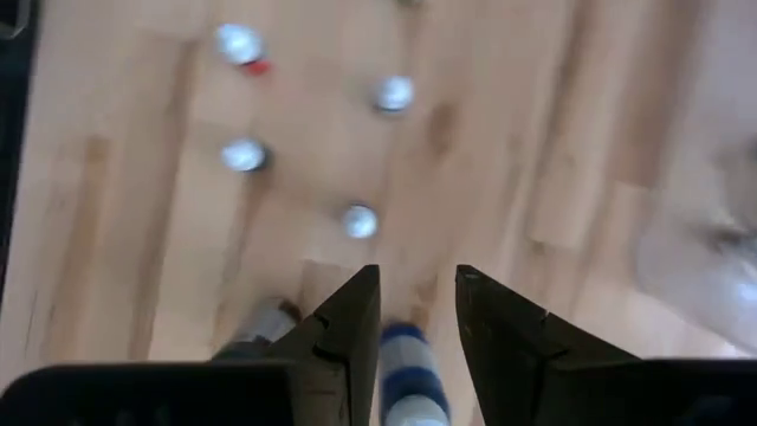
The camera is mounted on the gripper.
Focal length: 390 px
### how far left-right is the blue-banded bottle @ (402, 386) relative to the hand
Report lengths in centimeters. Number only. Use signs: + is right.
-0.2

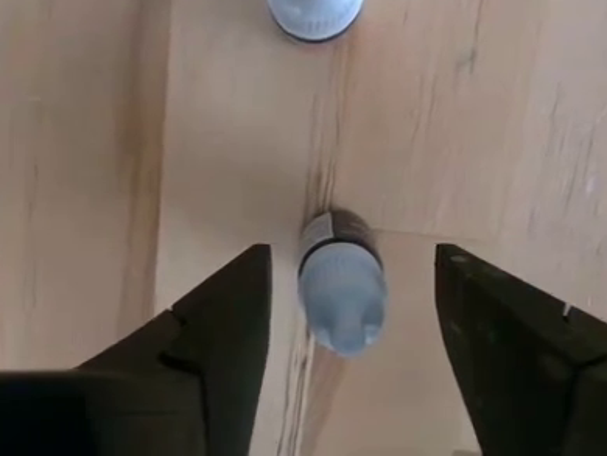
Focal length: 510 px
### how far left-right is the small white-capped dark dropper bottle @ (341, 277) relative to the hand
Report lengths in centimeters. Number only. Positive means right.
-0.4

